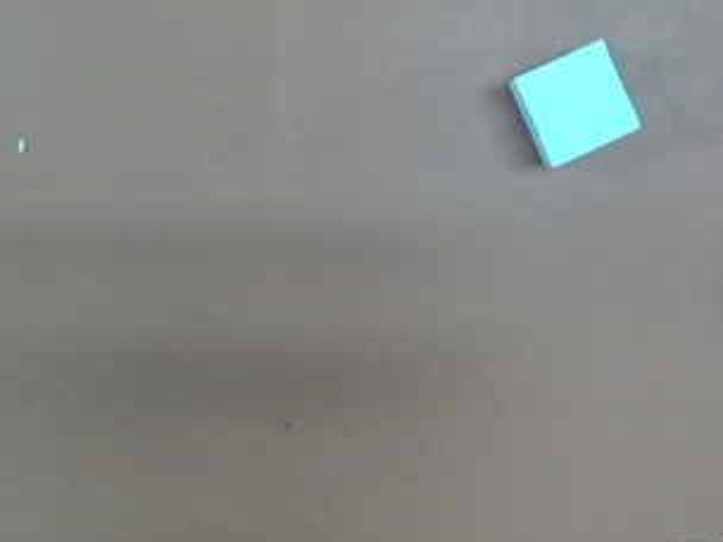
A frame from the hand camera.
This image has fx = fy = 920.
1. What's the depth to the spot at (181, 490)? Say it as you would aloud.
Six hundred seventy-one millimetres.
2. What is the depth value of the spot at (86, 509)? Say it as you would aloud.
Six hundred eighty millimetres.
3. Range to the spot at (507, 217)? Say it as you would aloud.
Six hundred seventeen millimetres.
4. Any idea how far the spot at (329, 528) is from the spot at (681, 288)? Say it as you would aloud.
Two hundred ninety-eight millimetres.
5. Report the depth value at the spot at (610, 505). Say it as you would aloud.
Six hundred forty millimetres.
